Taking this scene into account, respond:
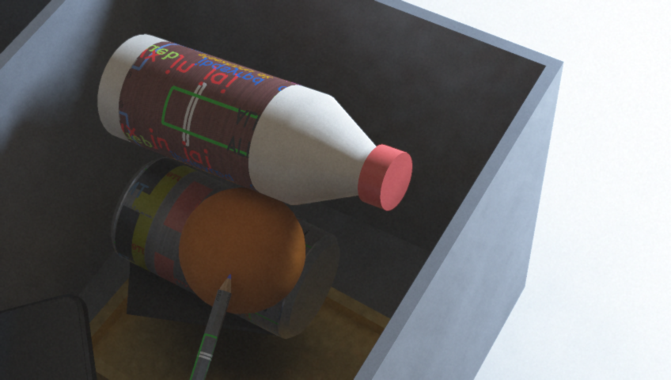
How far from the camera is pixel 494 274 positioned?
2.238 ft

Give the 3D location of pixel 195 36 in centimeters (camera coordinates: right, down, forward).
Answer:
(-8.8, -9.6, 76.8)

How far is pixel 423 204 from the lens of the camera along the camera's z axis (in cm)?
77.7

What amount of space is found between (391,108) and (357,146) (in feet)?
0.397

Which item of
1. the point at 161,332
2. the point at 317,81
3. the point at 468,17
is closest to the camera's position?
the point at 317,81

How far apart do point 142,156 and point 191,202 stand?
0.122 metres

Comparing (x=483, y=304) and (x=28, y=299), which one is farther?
(x=28, y=299)

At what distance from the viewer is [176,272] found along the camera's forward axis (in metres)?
0.703

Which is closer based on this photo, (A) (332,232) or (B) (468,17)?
(A) (332,232)

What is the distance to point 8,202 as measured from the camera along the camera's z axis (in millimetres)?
688

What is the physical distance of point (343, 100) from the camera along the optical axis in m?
0.736

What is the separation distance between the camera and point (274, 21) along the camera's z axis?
71.3 cm

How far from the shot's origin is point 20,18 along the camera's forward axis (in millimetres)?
945

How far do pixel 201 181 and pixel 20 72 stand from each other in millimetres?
123

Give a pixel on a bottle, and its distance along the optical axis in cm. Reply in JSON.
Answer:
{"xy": [245, 126], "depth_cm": 61.0}

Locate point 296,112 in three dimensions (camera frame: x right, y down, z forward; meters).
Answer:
(-0.019, -0.038, 0.603)

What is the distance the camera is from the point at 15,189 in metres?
0.689

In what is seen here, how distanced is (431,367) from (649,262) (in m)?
0.244
